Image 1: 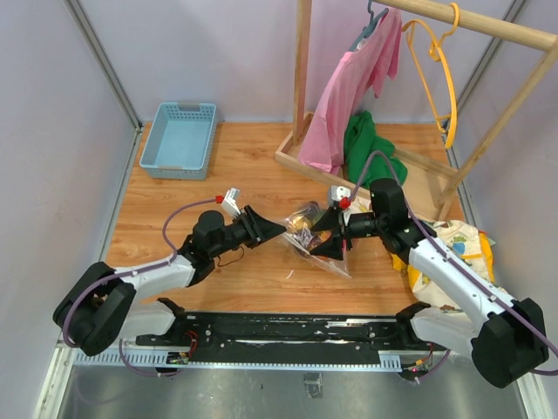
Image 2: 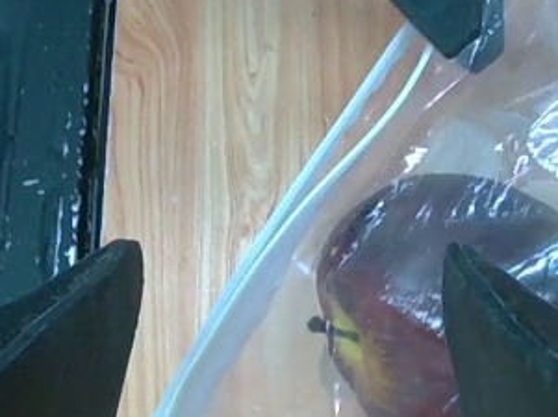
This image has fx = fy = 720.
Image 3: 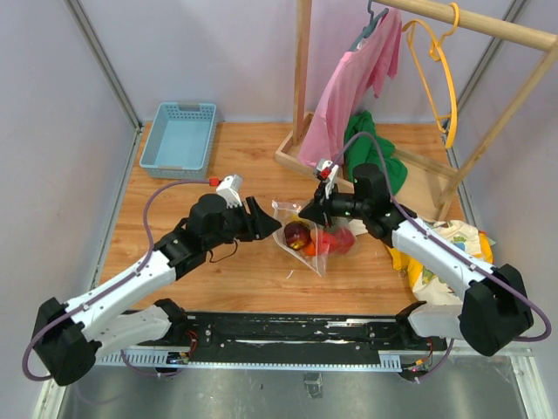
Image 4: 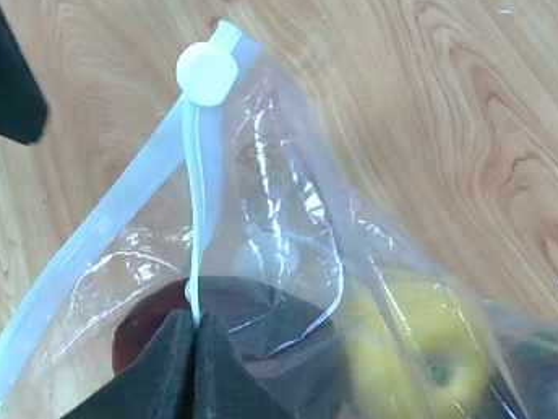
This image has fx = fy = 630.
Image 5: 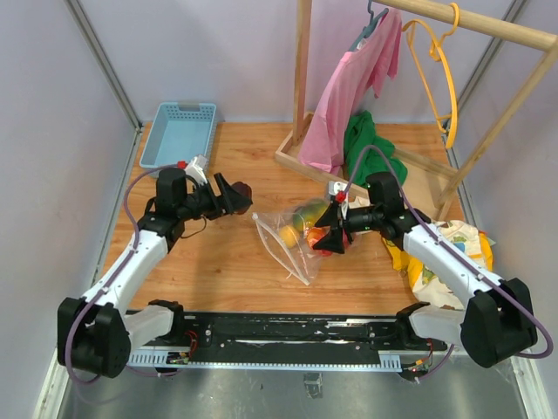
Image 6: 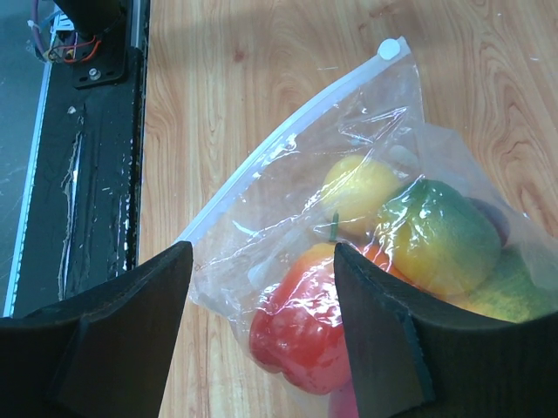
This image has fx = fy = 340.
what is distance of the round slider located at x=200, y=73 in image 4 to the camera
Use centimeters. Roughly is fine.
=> Roughly 16cm.
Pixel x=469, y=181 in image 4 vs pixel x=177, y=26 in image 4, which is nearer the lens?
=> The nearer one is pixel x=469, y=181 in image 4.
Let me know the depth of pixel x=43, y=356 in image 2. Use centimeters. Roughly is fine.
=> Approximately 10cm.
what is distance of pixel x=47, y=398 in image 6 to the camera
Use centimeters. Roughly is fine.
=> Roughly 6cm.
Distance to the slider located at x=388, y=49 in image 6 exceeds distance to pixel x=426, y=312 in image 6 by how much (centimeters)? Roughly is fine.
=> Something like 18cm.
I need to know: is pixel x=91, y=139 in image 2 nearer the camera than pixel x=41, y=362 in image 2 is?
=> No
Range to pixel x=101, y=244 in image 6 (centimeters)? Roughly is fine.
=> Maybe 34cm.
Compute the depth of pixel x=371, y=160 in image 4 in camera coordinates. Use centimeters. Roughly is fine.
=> Its depth is about 36cm.
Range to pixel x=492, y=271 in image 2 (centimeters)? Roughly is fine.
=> 13cm, roughly.
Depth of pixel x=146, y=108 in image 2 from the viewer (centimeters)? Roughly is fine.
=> Somewhere near 39cm.
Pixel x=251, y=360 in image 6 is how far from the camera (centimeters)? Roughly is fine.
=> 28cm, roughly.
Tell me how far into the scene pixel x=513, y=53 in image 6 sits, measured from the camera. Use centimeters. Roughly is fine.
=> Looks like 34cm.
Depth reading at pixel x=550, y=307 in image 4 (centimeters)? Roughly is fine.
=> Roughly 32cm.
